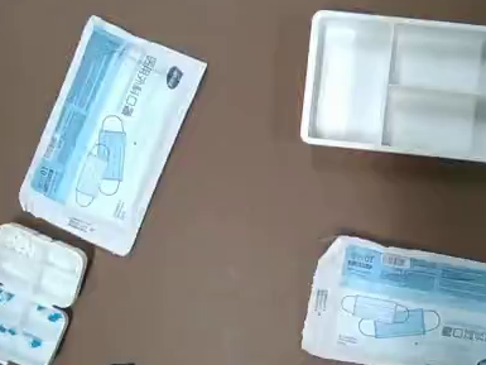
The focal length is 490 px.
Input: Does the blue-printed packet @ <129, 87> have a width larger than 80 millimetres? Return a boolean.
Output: True
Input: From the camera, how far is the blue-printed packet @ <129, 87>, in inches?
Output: 22.1 inches.
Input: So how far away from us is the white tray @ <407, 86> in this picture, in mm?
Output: 553 millimetres.
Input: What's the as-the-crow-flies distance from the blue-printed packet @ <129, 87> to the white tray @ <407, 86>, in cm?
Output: 31.7 centimetres.
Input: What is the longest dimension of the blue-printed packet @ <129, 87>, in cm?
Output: 23.9 centimetres.
